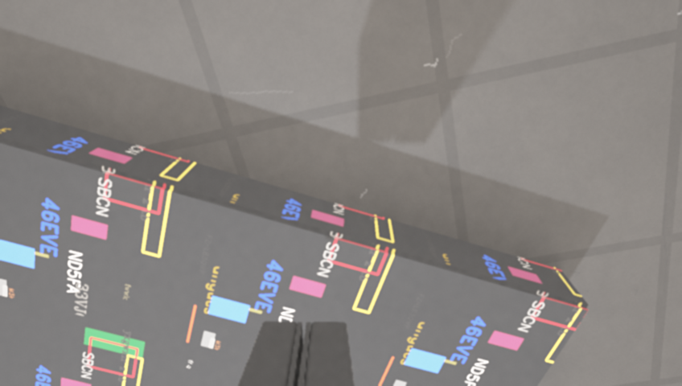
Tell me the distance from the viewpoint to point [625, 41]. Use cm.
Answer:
10.2 centimeters
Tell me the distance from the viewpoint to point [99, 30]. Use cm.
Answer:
10.4 centimeters
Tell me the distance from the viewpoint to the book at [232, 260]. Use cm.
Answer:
10.8 centimeters
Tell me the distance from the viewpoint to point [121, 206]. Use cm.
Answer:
10.3 centimeters
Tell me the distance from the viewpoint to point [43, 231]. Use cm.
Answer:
10.6 centimeters
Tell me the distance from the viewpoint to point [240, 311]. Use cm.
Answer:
11.5 centimeters
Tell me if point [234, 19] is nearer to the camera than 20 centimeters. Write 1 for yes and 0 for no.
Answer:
1
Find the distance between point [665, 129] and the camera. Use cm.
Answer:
11.0 centimeters
